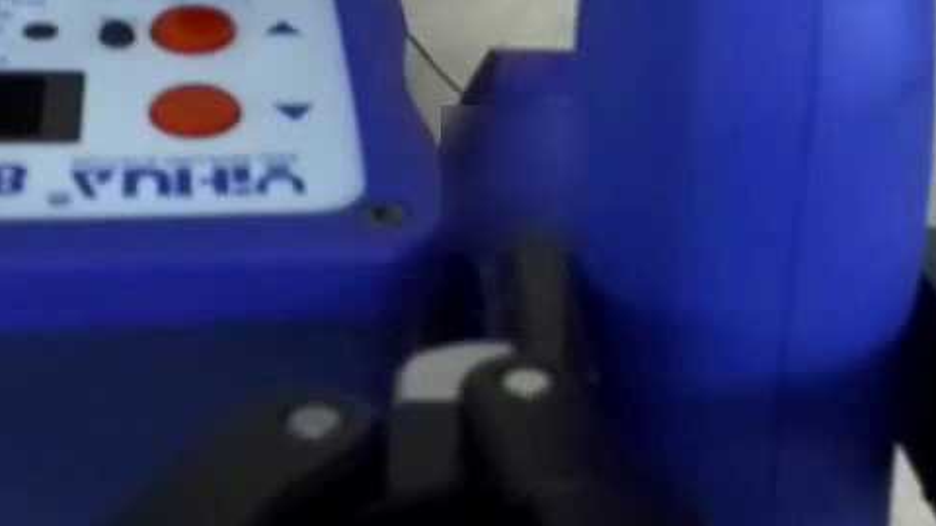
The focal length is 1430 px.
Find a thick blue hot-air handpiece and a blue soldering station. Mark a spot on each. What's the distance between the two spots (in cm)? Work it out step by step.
Thick blue hot-air handpiece: at (763, 0), depth ~ 13.4 cm
Blue soldering station: at (18, 201), depth ~ 16.9 cm
Gap in the image plane ~ 8.3 cm
Depth gap = 16.9 - 13.4 = 3.5 cm
Distance = sqrt(gap in the image plane**2 + depth gap**2) = sqrt(8.3**2 + 3.5**2) = 9.0 cm
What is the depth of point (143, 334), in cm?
17.0
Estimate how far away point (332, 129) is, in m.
0.19
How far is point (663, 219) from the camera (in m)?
0.14
